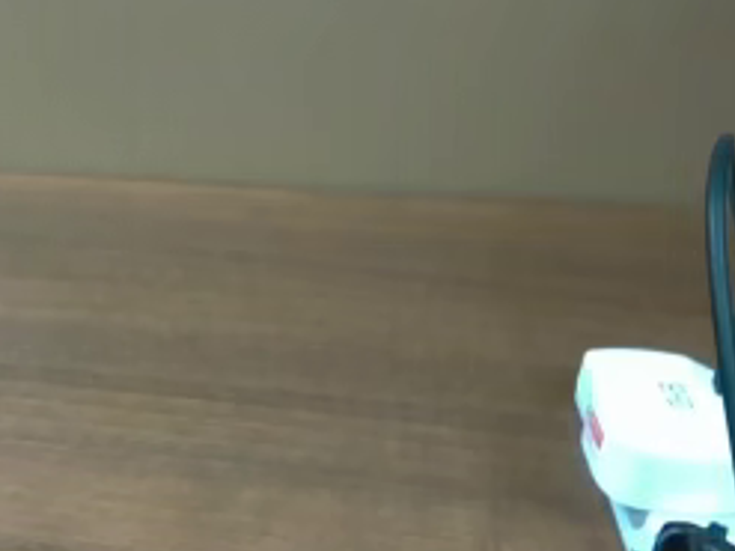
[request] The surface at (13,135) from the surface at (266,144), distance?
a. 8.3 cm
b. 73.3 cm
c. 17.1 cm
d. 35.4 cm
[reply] c. 17.1 cm
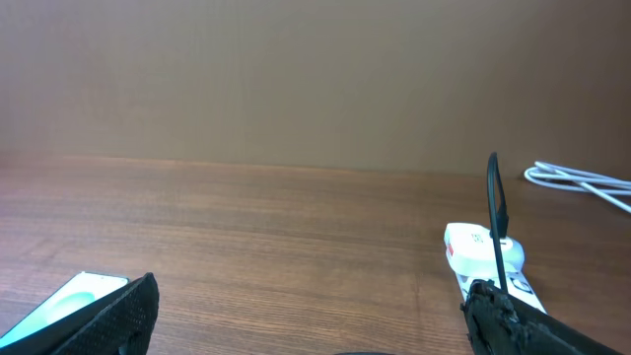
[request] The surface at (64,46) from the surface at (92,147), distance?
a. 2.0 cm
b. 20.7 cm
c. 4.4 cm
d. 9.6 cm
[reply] b. 20.7 cm
